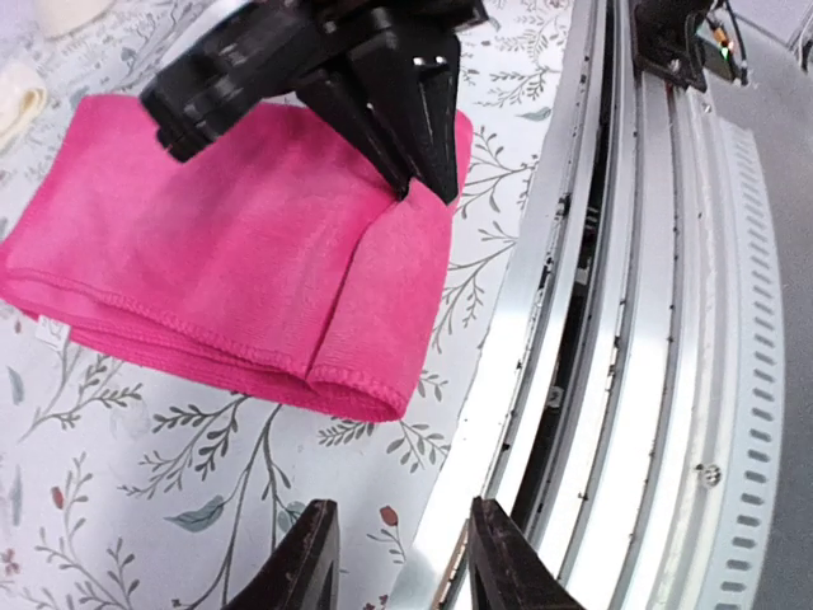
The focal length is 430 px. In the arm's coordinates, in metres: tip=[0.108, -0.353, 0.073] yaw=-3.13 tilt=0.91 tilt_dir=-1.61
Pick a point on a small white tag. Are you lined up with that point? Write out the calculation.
Small white tag: at (55, 333)
Spot straight below the gripper: (393, 511)
Gap right in the picture ≈ -0.177 m
Gap up in the picture ≈ 0.066 m
Picture right, in the arm's axes = (cos(yaw), sin(yaw)) = (cos(-3.13), sin(-3.13)) = (-1.000, -0.012)
Picture up, in the arm's axes = (-sin(yaw), cos(yaw)) = (0.012, -1.000)
Move = gap right * picture right + gap up * picture up = -0.177 * (-1.000, -0.012) + 0.066 * (0.012, -1.000) = (0.178, -0.064) m
Target = tip + move = (0.108, -0.353) + (0.178, -0.064) = (0.286, -0.417) m
Distance to move = sqrt(0.178^2 + (-0.064)^2) = 0.189 m
Lined up (within 0.02 m)? 0.189 >= 0.02, so no
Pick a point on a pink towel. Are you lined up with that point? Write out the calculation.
Pink towel: at (261, 267)
Spot straight below the gripper: (393, 511)
Gap right in the picture ≈ -0.058 m
Gap up in the picture ≈ 0.095 m
Picture right, in the arm's axes = (cos(yaw), sin(yaw)) = (cos(-3.13), sin(-3.13)) = (-1.000, -0.012)
Picture up, in the arm's axes = (-sin(yaw), cos(yaw)) = (0.012, -1.000)
Move = gap right * picture right + gap up * picture up = -0.058 * (-1.000, -0.012) + 0.095 * (0.012, -1.000) = (0.059, -0.094) m
Target = tip + move = (0.108, -0.353) + (0.059, -0.094) = (0.167, -0.447) m
Distance to move = sqrt(0.059^2 + (-0.094)^2) = 0.111 m
Lined up (within 0.02 m)? 0.111 >= 0.02, so no
